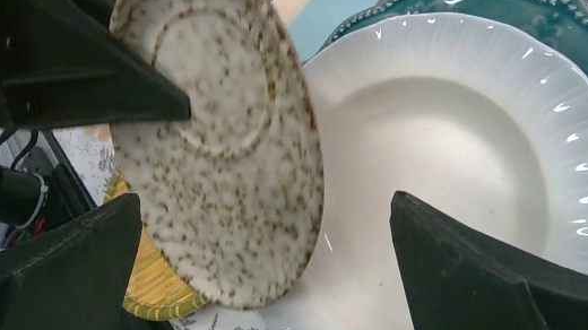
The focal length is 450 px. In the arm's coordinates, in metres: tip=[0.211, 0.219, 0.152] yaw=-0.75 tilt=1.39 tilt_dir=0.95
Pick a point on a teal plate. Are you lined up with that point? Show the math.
Teal plate: at (559, 19)
Where the gripper would land if lowered vertically: (385, 259)
Error right in the image ≈ 0.101 m
Error up in the image ≈ 0.087 m
Image right, in the arm's axes = (cos(yaw), sin(yaw)) = (cos(-0.75), sin(-0.75)) = (0.732, -0.682)
Image up, in the arm's axes = (-sin(yaw), cos(yaw)) = (0.682, 0.732)
Move = error right × image right + error up × image up = 0.101 × (0.732, -0.682) + 0.087 × (0.682, 0.732) = (0.133, -0.005) m
Goal = tip + move = (0.211, 0.219) + (0.133, -0.005) = (0.344, 0.214) m
Length of the move = √(0.133² + (-0.005)²) = 0.133 m
Lined up (within 0.02 m)? 0.133 ≥ 0.02, so no
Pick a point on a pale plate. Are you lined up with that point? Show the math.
Pale plate: at (454, 110)
Where the gripper would land if lowered vertically: (385, 259)
Error right in the image ≈ 0.050 m
Error up in the image ≈ 0.060 m
Image right, in the arm's axes = (cos(yaw), sin(yaw)) = (cos(-0.75), sin(-0.75)) = (0.732, -0.682)
Image up, in the arm's axes = (-sin(yaw), cos(yaw)) = (0.682, 0.732)
Move = error right × image right + error up × image up = 0.050 × (0.732, -0.682) + 0.060 × (0.682, 0.732) = (0.078, 0.010) m
Goal = tip + move = (0.211, 0.219) + (0.078, 0.010) = (0.289, 0.229) m
Length of the move = √(0.078² + 0.010²) = 0.079 m
Lined up (within 0.02 m)? 0.079 ≥ 0.02, so no
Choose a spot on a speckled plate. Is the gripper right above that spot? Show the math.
Speckled plate: at (227, 181)
Where the gripper would land if lowered vertically: (385, 259)
Error right in the image ≈ -0.045 m
Error up in the image ≈ 0.029 m
Image right, in the arm's axes = (cos(yaw), sin(yaw)) = (cos(-0.75), sin(-0.75)) = (0.732, -0.682)
Image up, in the arm's axes = (-sin(yaw), cos(yaw)) = (0.682, 0.732)
Move = error right × image right + error up × image up = -0.045 × (0.732, -0.682) + 0.029 × (0.682, 0.732) = (-0.013, 0.052) m
Goal = tip + move = (0.211, 0.219) + (-0.013, 0.052) = (0.198, 0.271) m
Length of the move = √((-0.013)² + 0.052²) = 0.054 m
Lined up (within 0.02 m)? 0.054 ≥ 0.02, so no
